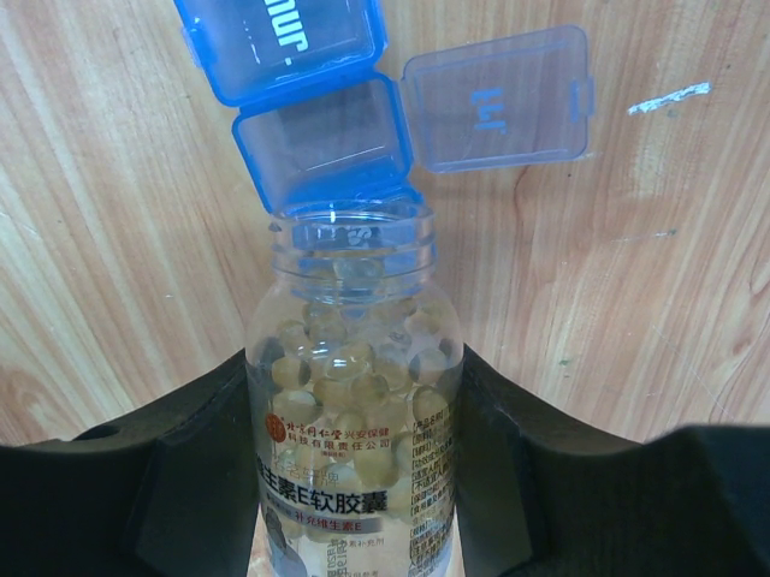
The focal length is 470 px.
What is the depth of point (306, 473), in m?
0.095
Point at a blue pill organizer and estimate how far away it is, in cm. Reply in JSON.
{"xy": [327, 129], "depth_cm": 12.6}
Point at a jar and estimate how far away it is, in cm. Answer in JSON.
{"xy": [354, 351], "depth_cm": 9.1}
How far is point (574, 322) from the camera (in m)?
0.188
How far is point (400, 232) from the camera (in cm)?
9.4
